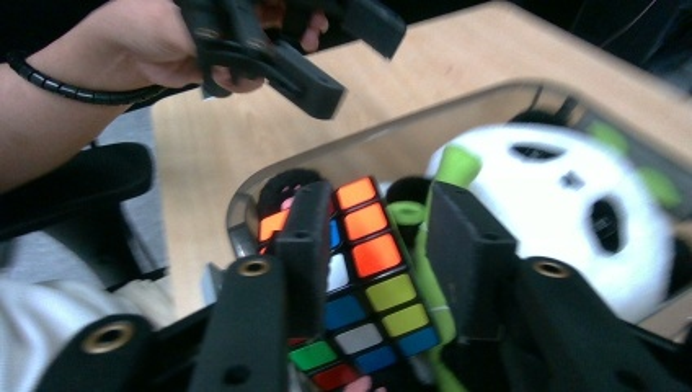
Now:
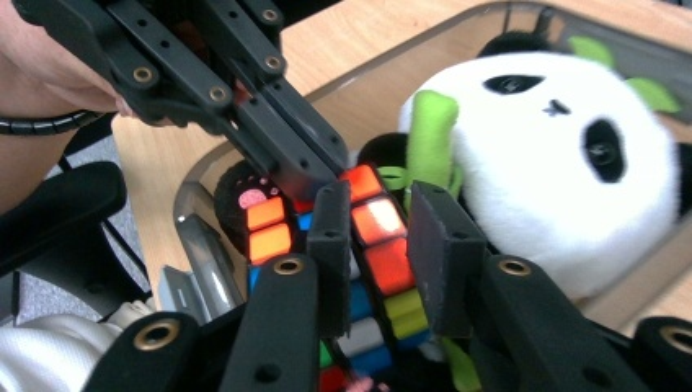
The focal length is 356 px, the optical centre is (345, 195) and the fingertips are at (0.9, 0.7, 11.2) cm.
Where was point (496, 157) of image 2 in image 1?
[512, 211]
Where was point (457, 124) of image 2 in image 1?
[478, 179]
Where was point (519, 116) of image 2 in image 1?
[537, 181]
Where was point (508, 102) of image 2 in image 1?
[529, 167]
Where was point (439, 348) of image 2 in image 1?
[427, 366]
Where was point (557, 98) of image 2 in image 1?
[574, 170]
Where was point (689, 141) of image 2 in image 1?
[683, 235]
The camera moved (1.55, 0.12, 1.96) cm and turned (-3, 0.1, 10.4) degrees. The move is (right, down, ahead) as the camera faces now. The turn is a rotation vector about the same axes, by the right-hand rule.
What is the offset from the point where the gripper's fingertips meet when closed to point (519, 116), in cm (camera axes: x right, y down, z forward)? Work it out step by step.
In image 1: (537, 181)
Lens distortion: small
Corrected for the turn = (537, 181) rotated by (3, -0.1, -10.4) degrees = (530, 128)
Shift in y = 128 - 116 = 12 px
Pixels from centre = 128 - 195 = -67 px
Depth = (focal length * move down - pixels from centre * move ahead) / shift = (356 * 0.12 - (-67) * 1.96) / 12 = (42.72 - (-131.32)) / 12 = 174.04 / 12 = 14.5 cm
Right of the camera = (x - centre x) * depth / focal length = (519 - 345) * 14.5 / 356 = 7.1 cm
Down from the camera = (y - centre y) * depth / focal length = (116 - 195) * 14.5 / 356 = -3.2 cm
From the fingertips = (right, down, depth) - fingertips = (7.1, -3.2, 14.5) - (0.9, 0.7, 11.2) = (6.2, -3.9, 3.3) cm
Would the fingertips close on that exact spot? no
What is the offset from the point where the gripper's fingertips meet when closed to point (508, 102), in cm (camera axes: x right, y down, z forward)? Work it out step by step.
In image 1: (529, 167)
Lens distortion: small
Corrected for the turn = (529, 167) rotated by (3, -0.1, -10.4) degrees = (520, 115)
Shift in y = 115 - 102 = 13 px
Pixels from centre = 115 - 195 = -80 px
Depth = (focal length * move down - pixels from centre * move ahead) / shift = (356 * 0.12 - (-80) * 1.96) / 13 = (42.72 - (-156.8)) / 13 = 199.52 / 13 = 15.3 cm
Right of the camera = (x - centre x) * depth / focal length = (508 - 345) * 15.3 / 356 = 7.0 cm
Down from the camera = (y - centre y) * depth / focal length = (102 - 195) * 15.3 / 356 = -4.0 cm
From the fingertips = (right, down, depth) - fingertips = (7.0, -4.0, 15.3) - (0.9, 0.7, 11.2) = (6.1, -4.7, 4.1) cm
Would the fingertips close on that exact spot? no
